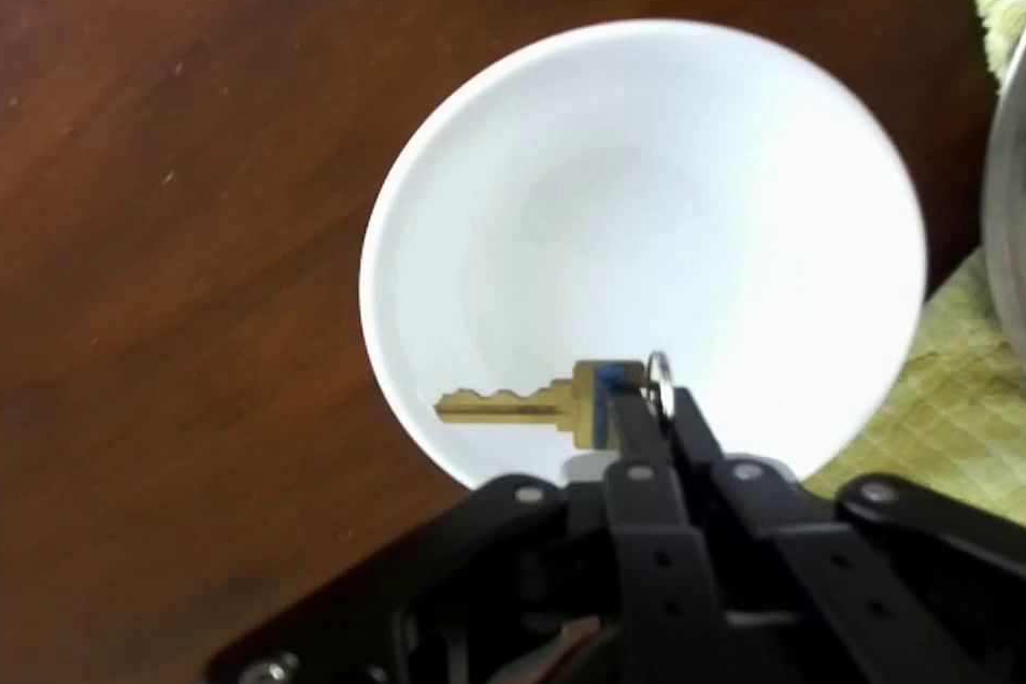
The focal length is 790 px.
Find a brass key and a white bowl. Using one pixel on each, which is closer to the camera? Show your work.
Brass key: pixel (563, 405), depth: about 16.5 cm
White bowl: pixel (649, 193), depth: about 20.4 cm
Comparison: 16.5 < 20.4
Answer: brass key
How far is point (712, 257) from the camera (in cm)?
21.0
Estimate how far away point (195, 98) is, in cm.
20.6
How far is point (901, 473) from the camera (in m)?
0.241
